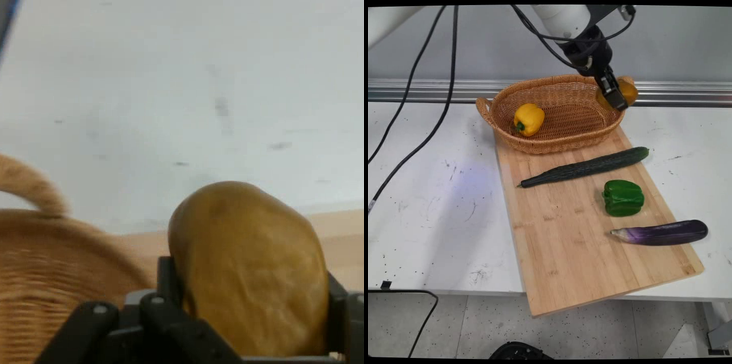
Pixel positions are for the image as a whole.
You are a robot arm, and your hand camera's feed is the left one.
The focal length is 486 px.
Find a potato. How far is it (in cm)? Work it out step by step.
Pixel: (250, 261)
Endpoints: (177, 268), (327, 268)
Apparent span = 327 - 177 = 150 px
Physical span ~ 4.5 cm
Distance = focal length * physical span / apparent span = 486 * 4.5 / 150 = 14.6 cm
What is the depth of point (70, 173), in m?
0.42
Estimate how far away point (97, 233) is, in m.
0.33
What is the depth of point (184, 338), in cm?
10.7
